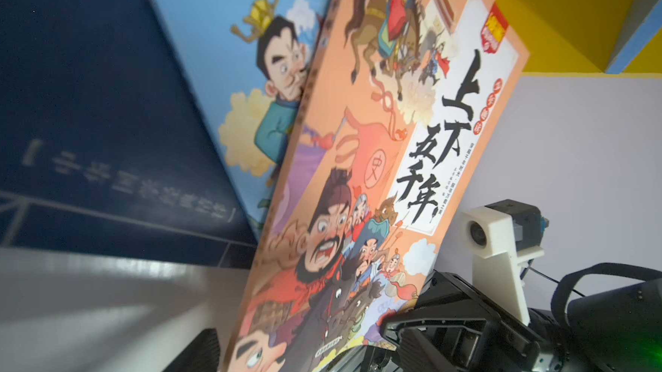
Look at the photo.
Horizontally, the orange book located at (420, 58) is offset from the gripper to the right.
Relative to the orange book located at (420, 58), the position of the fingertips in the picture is lower.
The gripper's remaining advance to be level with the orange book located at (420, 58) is 6 centimetres.
